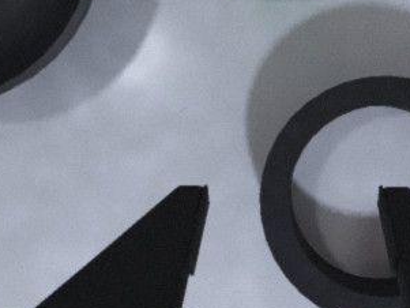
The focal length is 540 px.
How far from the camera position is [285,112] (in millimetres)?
235

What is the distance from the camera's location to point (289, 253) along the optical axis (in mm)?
216

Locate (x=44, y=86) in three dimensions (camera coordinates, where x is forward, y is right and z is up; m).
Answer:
(0.256, -0.072, 0.031)

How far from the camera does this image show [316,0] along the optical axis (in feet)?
0.750

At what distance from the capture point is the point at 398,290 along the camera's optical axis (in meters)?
0.214

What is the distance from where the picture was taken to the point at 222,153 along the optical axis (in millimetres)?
242

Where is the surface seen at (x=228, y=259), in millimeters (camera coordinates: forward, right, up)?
(245, 11, -47)

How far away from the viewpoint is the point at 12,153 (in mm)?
261

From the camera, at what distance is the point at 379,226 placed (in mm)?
231

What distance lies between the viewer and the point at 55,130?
256 mm

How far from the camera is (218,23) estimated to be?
0.781 ft
